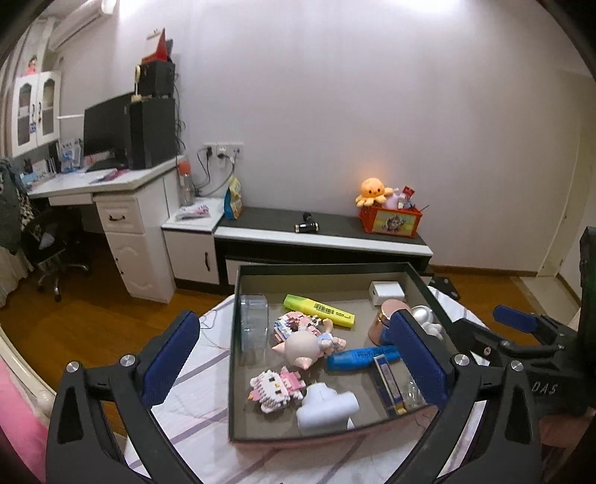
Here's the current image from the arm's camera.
between the yellow marker at column 319, row 307 and the striped cloth at column 201, row 417 which is further from camera
Tell me briefly.
The yellow marker, I'd say.
How far from the camera would you say the white toy at column 328, row 408 is? Tell me briefly.
159 millimeters.
How far away does the blue marker at column 361, row 357 sit from the point where this was shot? Tell me briefly.
The blue marker at column 361, row 357 sits about 239 millimeters away.
Between the dark tray at column 233, row 372 and the pig doll at column 309, row 344, which is at greater depth? Tell me briefly.
The pig doll is farther.
Give me the depth of the spot at pixel column 220, row 319. Tell me briefly.
It's roughly 295 millimeters from the lens.
How far are the striped cloth at column 201, row 417 and the pig doll at column 309, row 344 from each other? Tell me briefly.
I'd say 143 millimeters.
how far is it the brick cat at column 276, row 385 to the yellow marker at column 319, row 307
Tell me briefly.
Around 133 millimeters.
